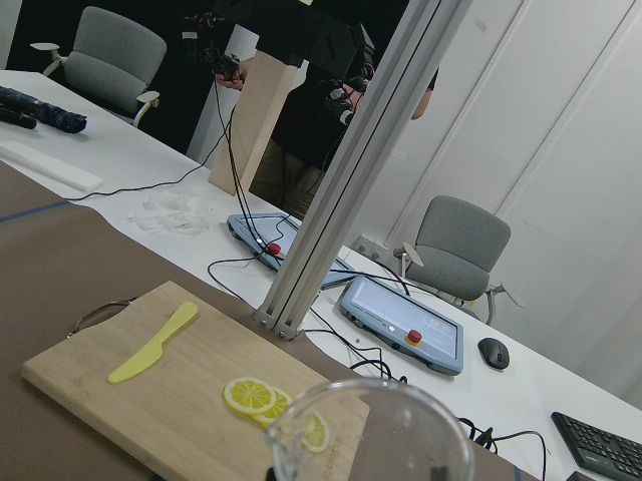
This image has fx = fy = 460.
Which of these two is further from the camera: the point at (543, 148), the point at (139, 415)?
point at (543, 148)
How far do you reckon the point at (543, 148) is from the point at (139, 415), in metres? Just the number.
2.30
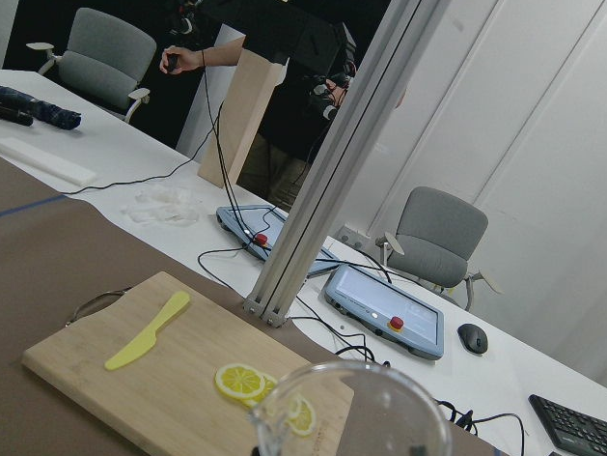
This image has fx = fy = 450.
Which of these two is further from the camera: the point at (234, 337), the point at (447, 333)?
point at (447, 333)
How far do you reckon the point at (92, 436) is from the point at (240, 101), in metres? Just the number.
1.01
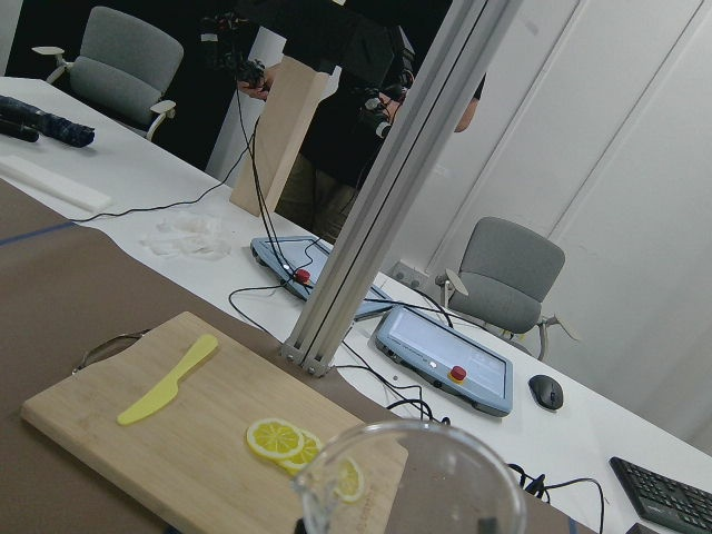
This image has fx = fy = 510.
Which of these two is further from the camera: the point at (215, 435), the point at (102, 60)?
point at (102, 60)
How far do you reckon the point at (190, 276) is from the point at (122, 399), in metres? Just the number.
0.49
